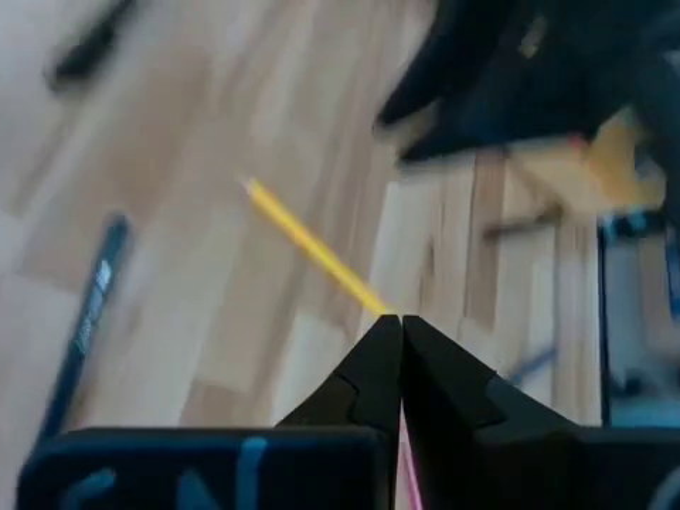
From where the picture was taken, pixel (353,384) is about 0.069 m away.
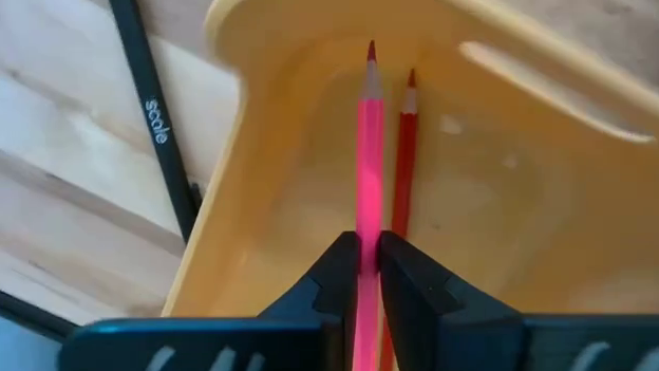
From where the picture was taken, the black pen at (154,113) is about 0.149 m away.
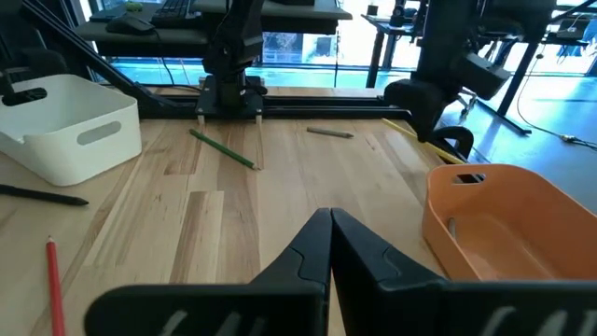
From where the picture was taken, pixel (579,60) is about 3.927 m away.
